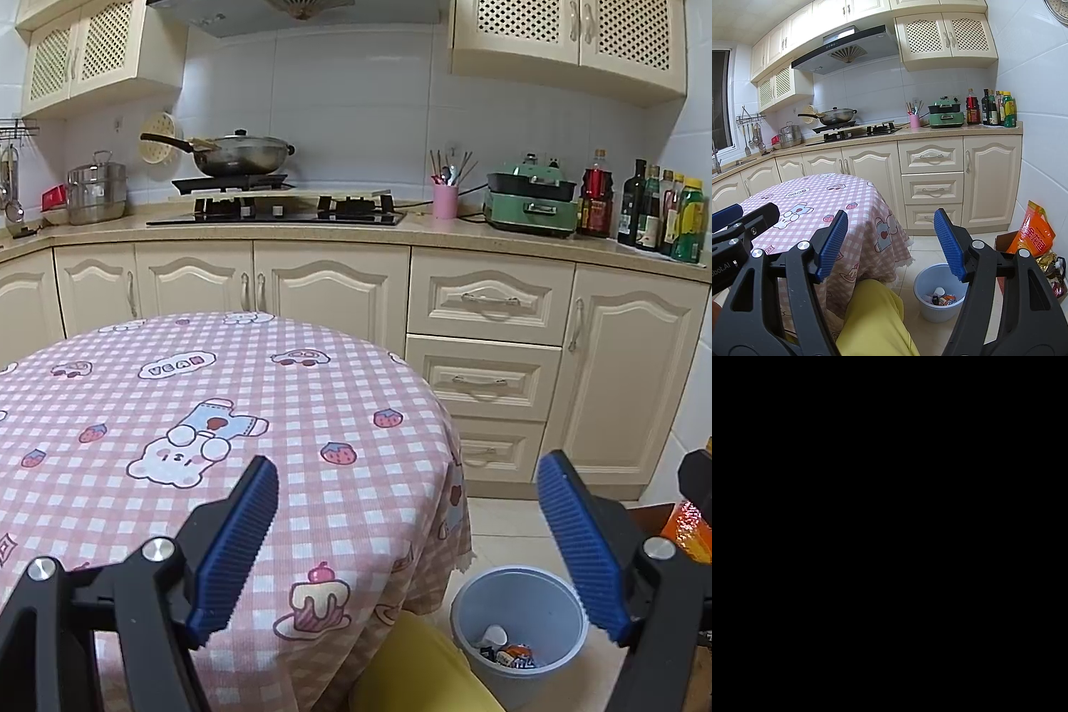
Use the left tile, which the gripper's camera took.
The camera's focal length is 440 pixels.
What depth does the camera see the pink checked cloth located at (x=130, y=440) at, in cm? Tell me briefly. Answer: Roughly 34.2 centimeters from the viewpoint.
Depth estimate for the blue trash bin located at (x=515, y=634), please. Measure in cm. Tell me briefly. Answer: Depth: 75.6 centimeters.
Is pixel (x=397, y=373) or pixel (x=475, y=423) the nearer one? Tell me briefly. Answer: Going with pixel (x=397, y=373).
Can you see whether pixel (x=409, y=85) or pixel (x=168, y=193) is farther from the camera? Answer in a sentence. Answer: Pixel (x=168, y=193), it's more distant.
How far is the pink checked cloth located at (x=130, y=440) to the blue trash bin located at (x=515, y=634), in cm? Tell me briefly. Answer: Approximately 84.8 centimeters.
